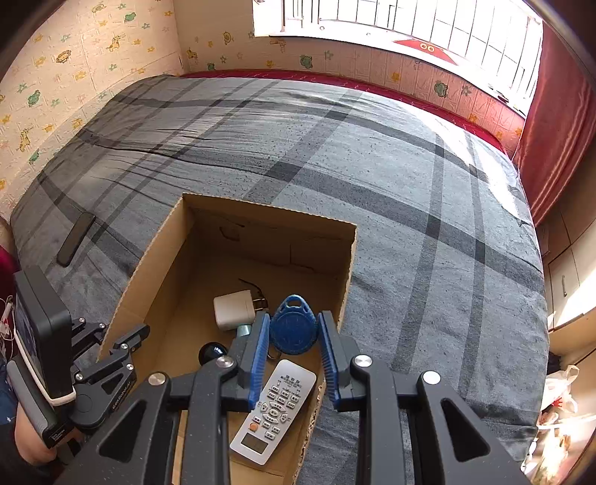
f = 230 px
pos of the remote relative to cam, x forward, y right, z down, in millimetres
(226, -3, 135)
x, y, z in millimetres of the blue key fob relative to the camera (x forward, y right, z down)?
(118, 0, 35)
